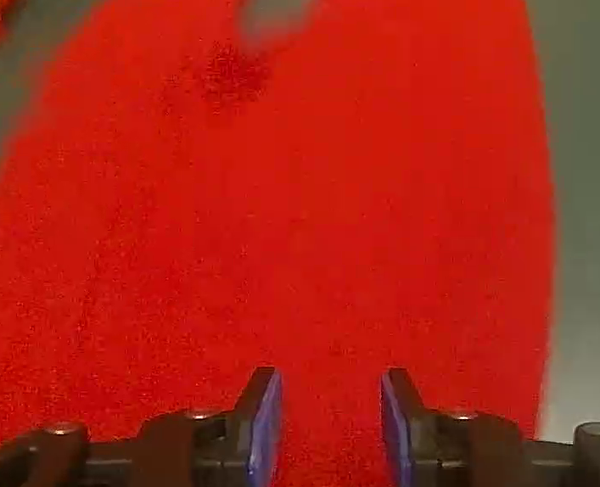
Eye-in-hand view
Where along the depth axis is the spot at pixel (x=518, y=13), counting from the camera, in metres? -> 0.36 metres.
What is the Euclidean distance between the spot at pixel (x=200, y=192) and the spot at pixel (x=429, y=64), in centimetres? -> 15 centimetres.
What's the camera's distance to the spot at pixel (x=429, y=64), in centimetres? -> 34 centimetres.
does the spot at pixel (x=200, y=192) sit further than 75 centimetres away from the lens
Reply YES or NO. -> NO.
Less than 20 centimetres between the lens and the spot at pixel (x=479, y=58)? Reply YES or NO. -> NO.
